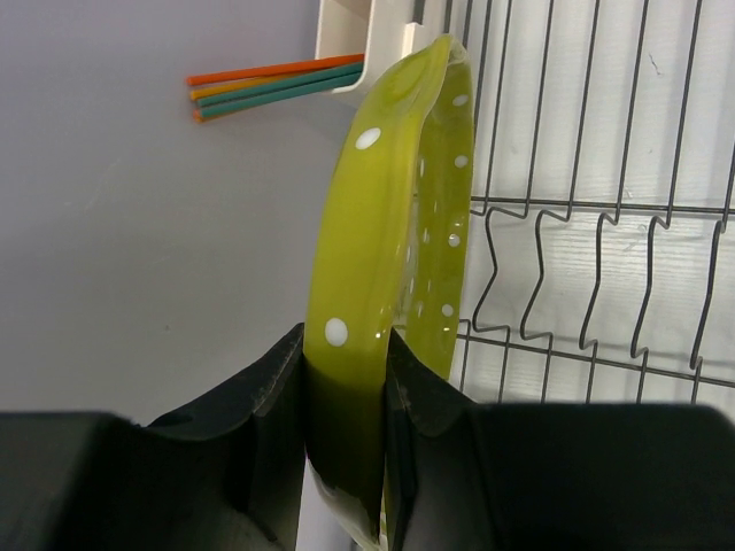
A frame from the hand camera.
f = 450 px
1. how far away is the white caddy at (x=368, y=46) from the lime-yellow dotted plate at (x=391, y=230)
The distance of the lime-yellow dotted plate at (x=391, y=230) from the white caddy at (x=368, y=46) is about 0.193 meters.
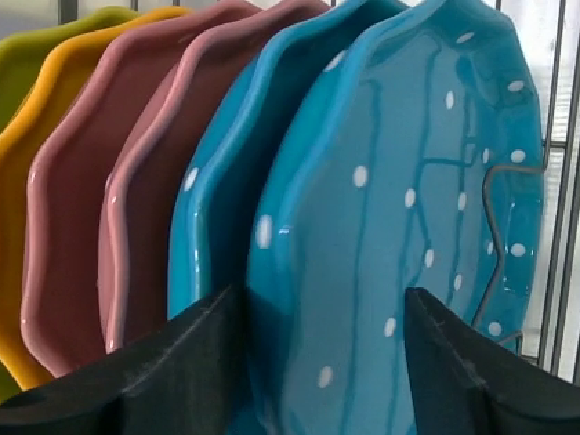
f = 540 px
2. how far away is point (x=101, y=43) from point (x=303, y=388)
The distance of point (x=303, y=388) from point (x=101, y=43) is about 0.142 meters.
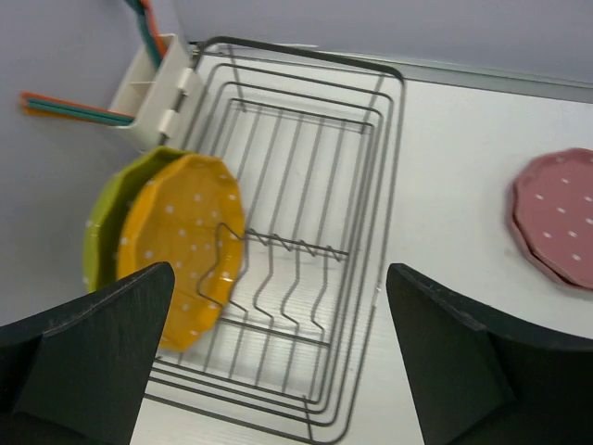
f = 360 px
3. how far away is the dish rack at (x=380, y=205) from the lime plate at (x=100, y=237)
The distance of the lime plate at (x=100, y=237) from the dish rack at (x=380, y=205) is about 0.339 meters.
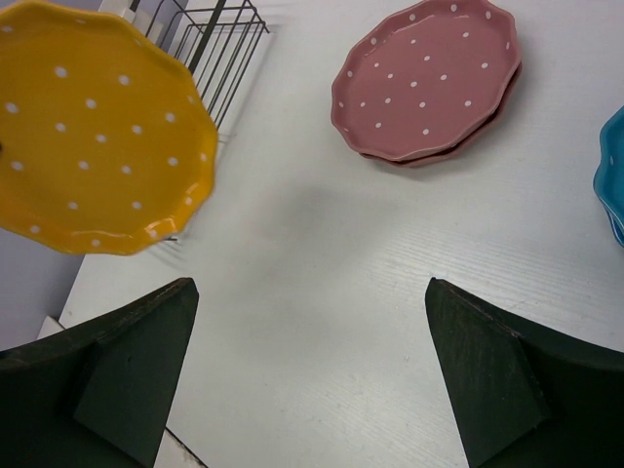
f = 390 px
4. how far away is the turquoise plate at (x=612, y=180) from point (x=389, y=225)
The distance of point (x=389, y=225) from the turquoise plate at (x=612, y=180) is about 0.191 meters.
